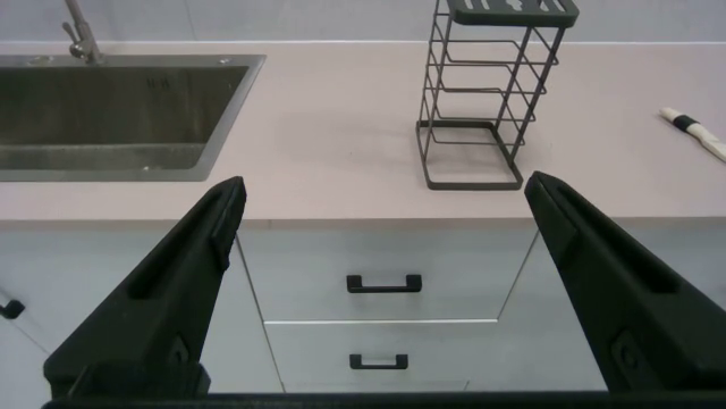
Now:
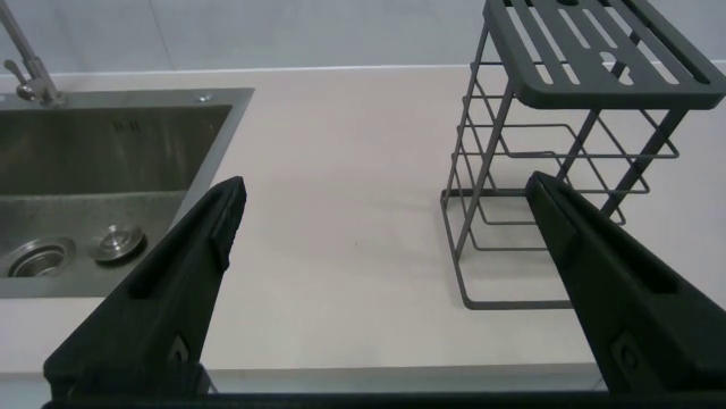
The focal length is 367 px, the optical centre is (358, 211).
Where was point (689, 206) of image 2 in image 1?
[604, 136]
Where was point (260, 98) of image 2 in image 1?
[271, 63]
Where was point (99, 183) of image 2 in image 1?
[129, 134]
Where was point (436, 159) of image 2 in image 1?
[414, 105]
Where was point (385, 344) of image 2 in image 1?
[370, 207]
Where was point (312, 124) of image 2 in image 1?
[315, 80]
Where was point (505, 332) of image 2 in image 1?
[456, 201]
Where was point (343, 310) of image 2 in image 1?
[340, 189]
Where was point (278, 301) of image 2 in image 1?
[292, 183]
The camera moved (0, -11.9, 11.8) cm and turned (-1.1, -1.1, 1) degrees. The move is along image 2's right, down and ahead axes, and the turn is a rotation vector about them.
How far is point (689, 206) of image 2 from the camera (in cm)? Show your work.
Same point in image 1: (604, 136)
Lens distortion: too large to triangulate
Estimated depth ≈ 39.8 cm
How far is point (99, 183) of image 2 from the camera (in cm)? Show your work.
Same point in image 1: (129, 134)
Lens distortion: small
Corrected for the turn = (129, 134) rotated by (1.1, 1.1, -1) degrees = (136, 131)
Parallax in y = 131 - 183 = -52 px
Pixels from centre = 131 - 211 = -80 px
Depth = (focal length * move down - pixels from centre * move ahead) / parallax = (367 * (-11.9) - (-80) * 11.8) / (-52) = (-4367.3 - (-944)) / (-52) = -3423.3 / (-52) = 65.8 cm
